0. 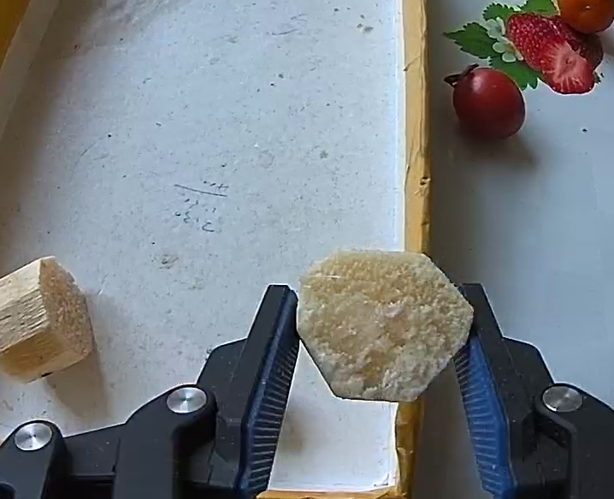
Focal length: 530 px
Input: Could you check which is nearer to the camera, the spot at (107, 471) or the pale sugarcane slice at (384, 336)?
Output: The spot at (107, 471) is the nearer one.
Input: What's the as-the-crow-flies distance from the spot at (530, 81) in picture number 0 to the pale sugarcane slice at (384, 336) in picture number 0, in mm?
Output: Approximately 196 millimetres.
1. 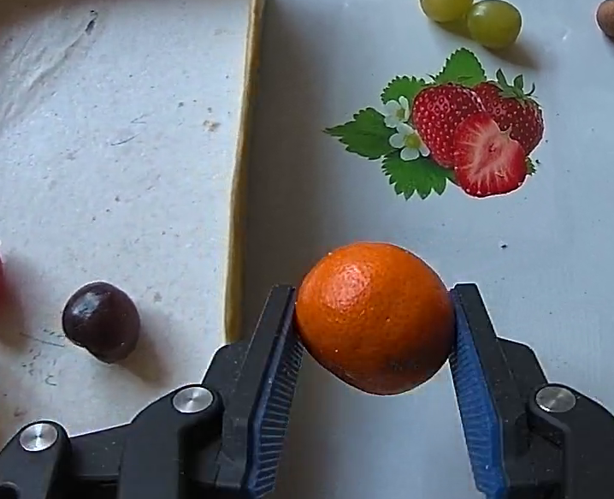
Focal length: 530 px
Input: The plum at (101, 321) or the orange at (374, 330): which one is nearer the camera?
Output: The orange, I think.
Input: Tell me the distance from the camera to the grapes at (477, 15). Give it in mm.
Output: Looks like 215 millimetres.
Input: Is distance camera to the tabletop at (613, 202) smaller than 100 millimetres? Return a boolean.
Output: False
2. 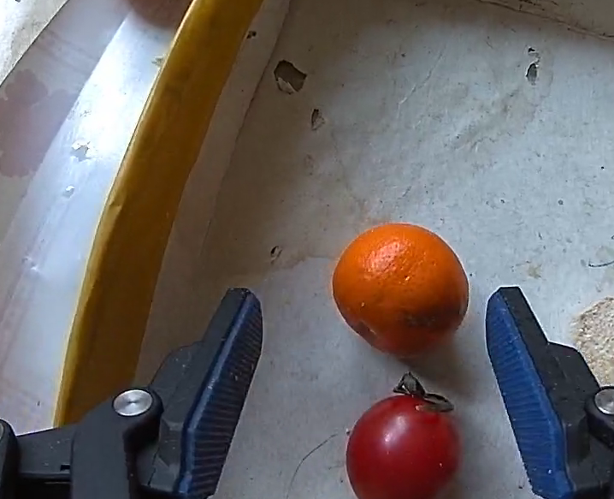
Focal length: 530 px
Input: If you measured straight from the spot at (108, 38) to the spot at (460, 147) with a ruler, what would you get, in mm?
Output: Looks like 143 millimetres.
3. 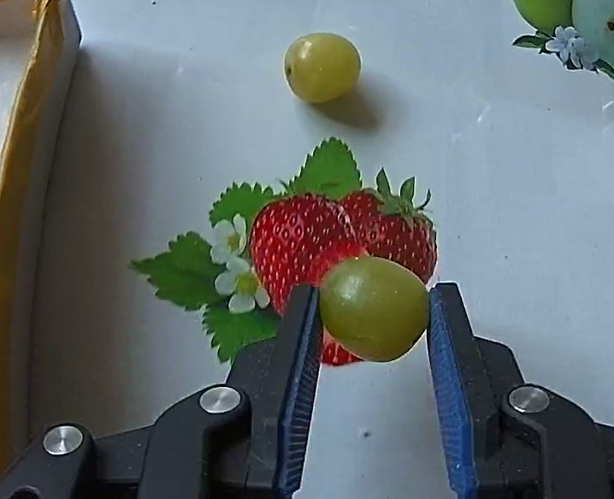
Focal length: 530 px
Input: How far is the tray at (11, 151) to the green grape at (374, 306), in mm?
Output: They're about 98 millimetres apart.
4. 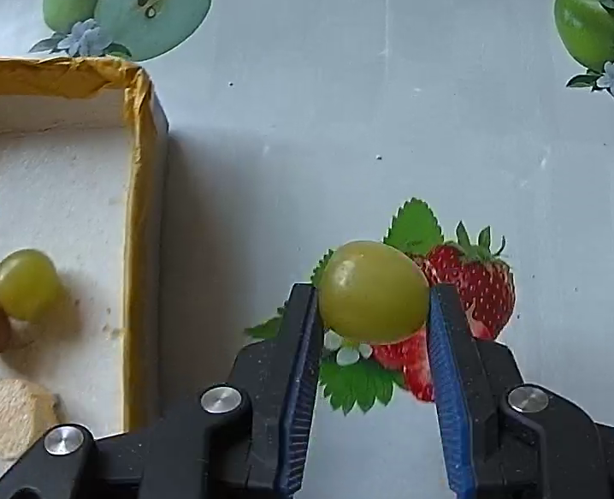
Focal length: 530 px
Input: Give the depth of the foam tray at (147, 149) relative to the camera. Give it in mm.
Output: Around 166 millimetres.
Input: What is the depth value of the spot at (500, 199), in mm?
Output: Its depth is about 197 millimetres.
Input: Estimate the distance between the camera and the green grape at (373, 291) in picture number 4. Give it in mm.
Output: Estimated at 112 millimetres.
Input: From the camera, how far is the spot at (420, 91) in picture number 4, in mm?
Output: It's about 208 millimetres away.
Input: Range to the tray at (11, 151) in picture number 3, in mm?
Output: Roughly 119 millimetres from the viewpoint.
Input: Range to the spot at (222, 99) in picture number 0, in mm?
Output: Estimated at 224 millimetres.
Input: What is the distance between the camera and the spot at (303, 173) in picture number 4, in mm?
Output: It's roughly 201 millimetres from the lens.
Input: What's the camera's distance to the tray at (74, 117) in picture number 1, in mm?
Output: 217 millimetres.
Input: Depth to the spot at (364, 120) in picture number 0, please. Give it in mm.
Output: I'd estimate 222 millimetres.
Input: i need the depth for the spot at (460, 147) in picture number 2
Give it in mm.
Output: The spot at (460, 147) in picture number 2 sits about 162 millimetres away.
